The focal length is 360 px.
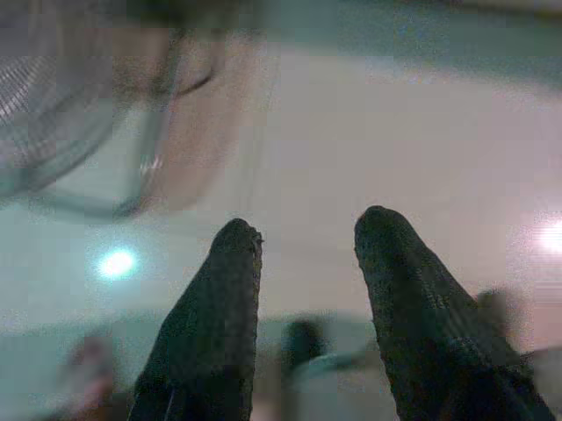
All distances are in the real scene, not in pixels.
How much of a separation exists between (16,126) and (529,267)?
0.78 metres

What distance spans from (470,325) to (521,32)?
1.09 m

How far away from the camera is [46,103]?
399mm

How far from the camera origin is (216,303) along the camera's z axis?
67 mm

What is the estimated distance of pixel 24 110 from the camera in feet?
1.27

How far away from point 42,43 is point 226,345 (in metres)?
0.45

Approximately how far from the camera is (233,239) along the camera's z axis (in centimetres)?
8.7

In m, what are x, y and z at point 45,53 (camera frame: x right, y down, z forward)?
(-0.259, -0.171, 0.381)

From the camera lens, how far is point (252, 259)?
83 millimetres

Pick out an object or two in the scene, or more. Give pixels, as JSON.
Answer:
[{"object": "pale floor tiles", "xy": [395, 132]}]

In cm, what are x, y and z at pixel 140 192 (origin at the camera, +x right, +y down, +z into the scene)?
(-23.9, -3.1, 59.0)

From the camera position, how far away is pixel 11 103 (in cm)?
37.4

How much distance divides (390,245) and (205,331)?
4.4 centimetres

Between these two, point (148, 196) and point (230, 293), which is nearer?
point (230, 293)

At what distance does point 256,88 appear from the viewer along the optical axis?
0.63 m

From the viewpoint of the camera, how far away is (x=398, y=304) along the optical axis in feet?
0.24

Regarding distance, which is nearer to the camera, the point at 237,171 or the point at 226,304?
the point at 226,304

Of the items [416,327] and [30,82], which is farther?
[30,82]
